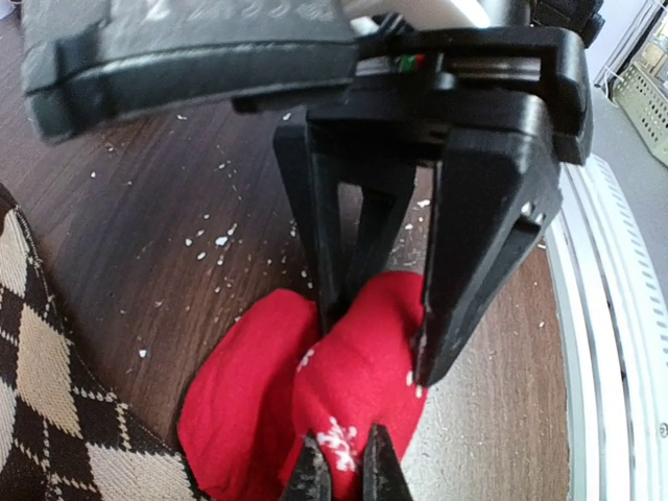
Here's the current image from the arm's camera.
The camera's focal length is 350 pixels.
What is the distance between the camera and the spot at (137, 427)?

Approx. 0.098 m.

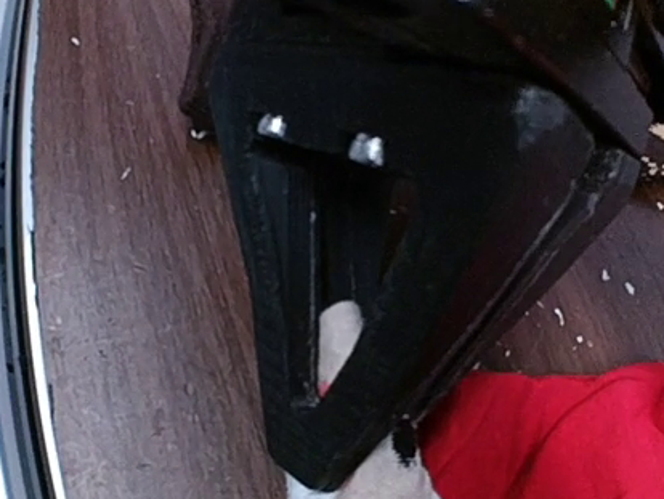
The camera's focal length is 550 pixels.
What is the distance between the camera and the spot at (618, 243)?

Approx. 0.158 m.

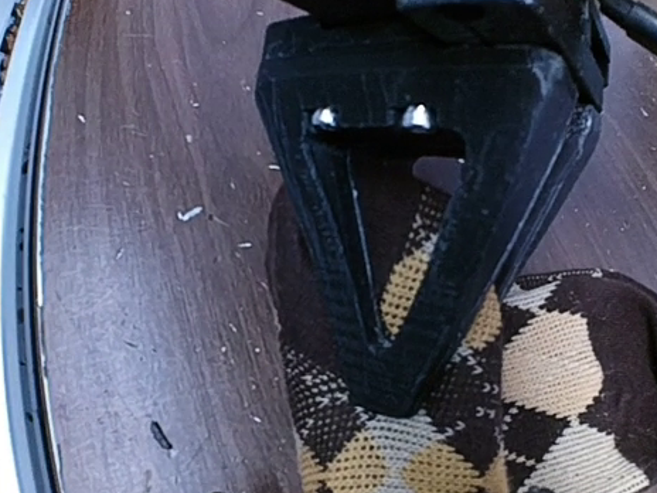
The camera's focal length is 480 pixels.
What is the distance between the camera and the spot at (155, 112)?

Approx. 0.170 m.

